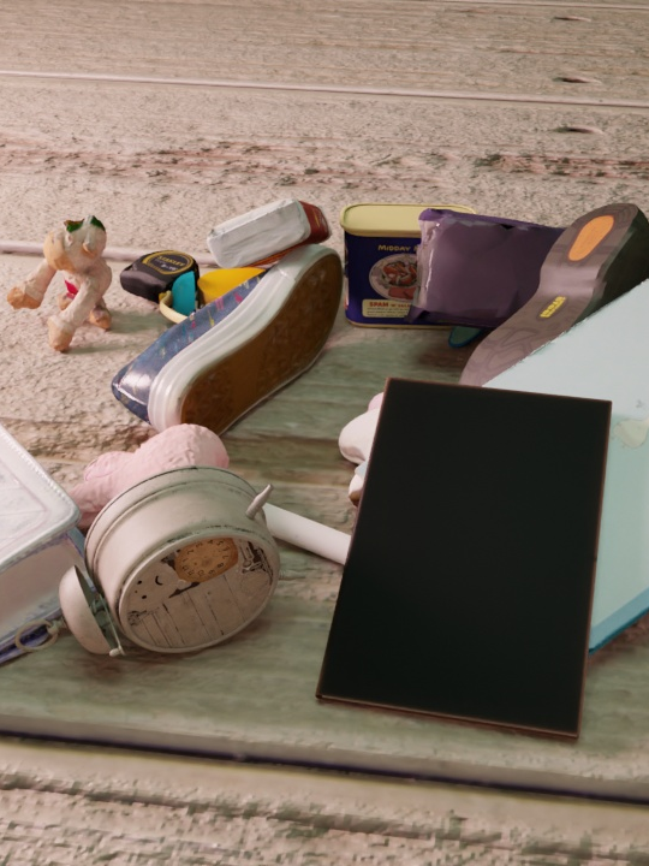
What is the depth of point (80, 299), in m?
0.88
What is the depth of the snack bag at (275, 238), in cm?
94.5
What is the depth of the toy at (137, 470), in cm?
71.9
